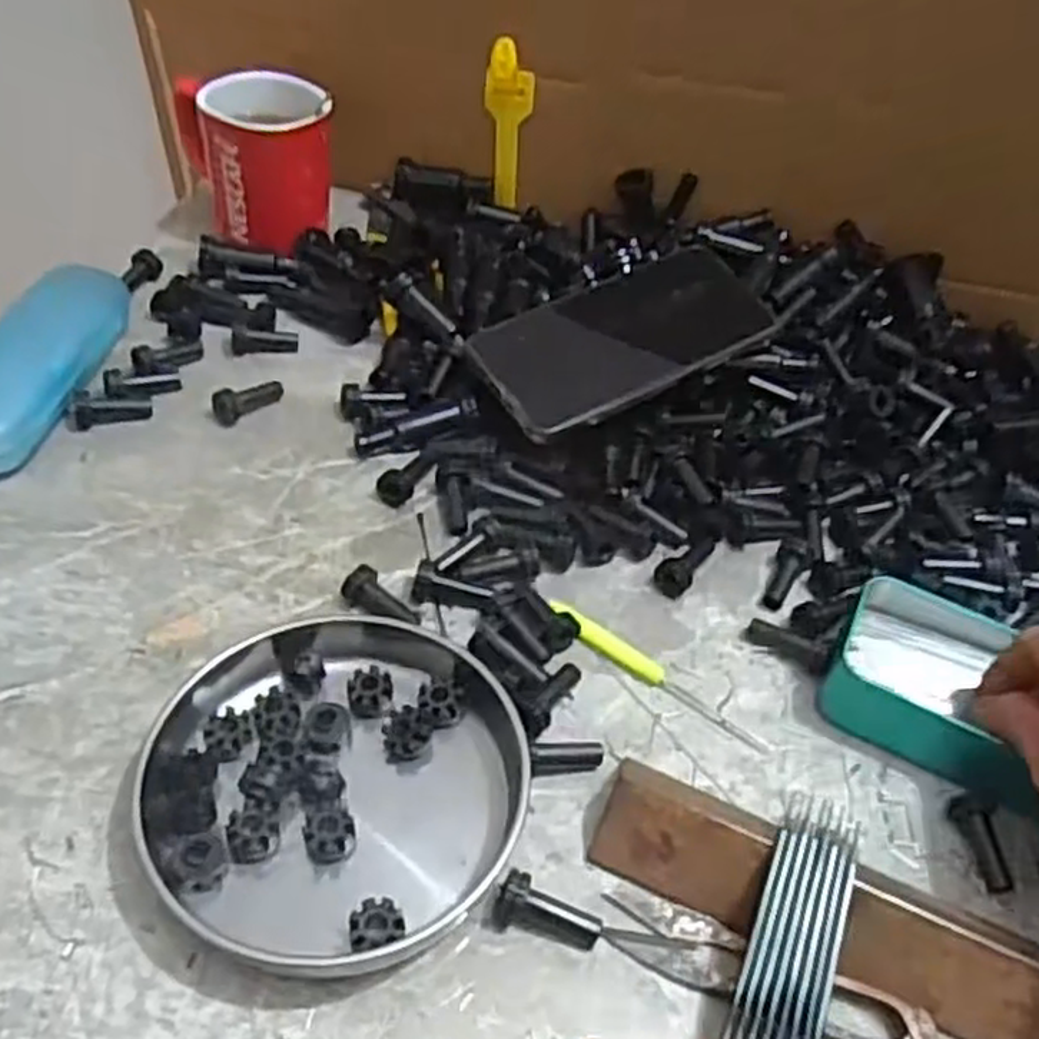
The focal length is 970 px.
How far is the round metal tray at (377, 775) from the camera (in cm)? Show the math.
Opposite edges: (133, 797), (529, 797)
Real span across the view ≈ 15.3 cm
Span in pixels = 529 - 133 = 396 px
Depth = focal length × real span / span in pixels = 970 × 15.3 / 396 = 37.5 cm
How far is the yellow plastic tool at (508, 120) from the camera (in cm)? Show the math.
Opposite edges: (512, 38), (500, 206)
Real span across the view ≈ 11.0 cm
Span in pixels = √((512 - 500)² + (206 - 38)²) = 168 px
Depth = focal length × real span / span in pixels = 970 × 11.0 / 168 = 63.5 cm
